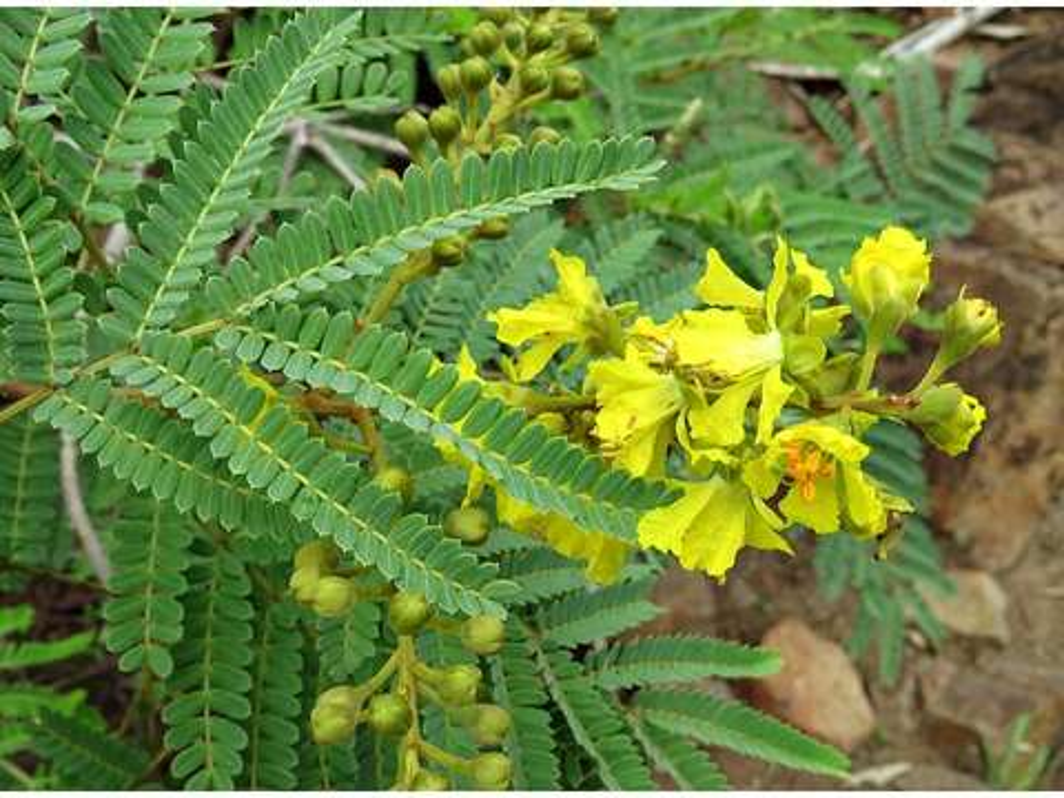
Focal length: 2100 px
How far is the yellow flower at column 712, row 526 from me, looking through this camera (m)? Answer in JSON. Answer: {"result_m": 0.441}
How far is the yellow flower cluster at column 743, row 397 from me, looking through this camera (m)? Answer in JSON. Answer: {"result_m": 0.430}
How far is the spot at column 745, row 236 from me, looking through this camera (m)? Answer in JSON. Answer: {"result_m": 0.727}
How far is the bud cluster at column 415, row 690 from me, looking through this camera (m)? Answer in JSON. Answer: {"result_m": 0.469}
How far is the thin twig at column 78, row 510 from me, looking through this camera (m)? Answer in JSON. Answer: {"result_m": 0.639}
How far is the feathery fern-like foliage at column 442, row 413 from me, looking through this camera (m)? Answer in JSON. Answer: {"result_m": 0.439}
